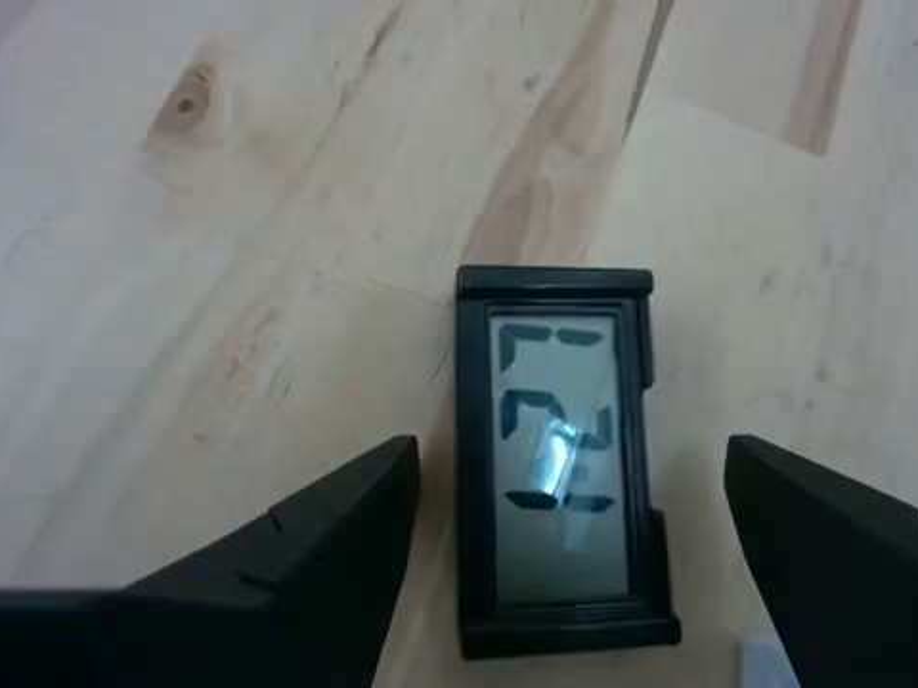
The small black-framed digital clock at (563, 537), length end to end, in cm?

6.4 cm

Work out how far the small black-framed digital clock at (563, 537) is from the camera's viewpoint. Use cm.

10.4 cm

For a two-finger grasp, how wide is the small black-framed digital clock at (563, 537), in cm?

3.2 cm

